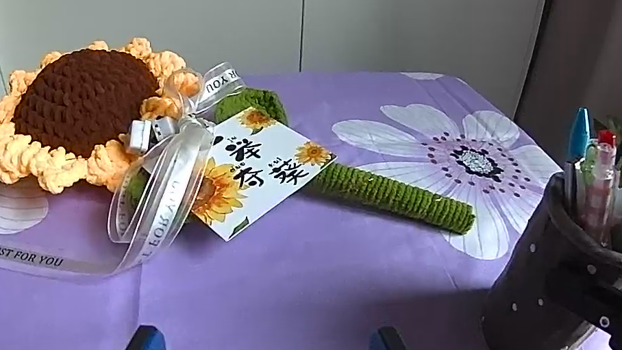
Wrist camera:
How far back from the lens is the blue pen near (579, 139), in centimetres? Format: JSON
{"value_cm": 16.2}

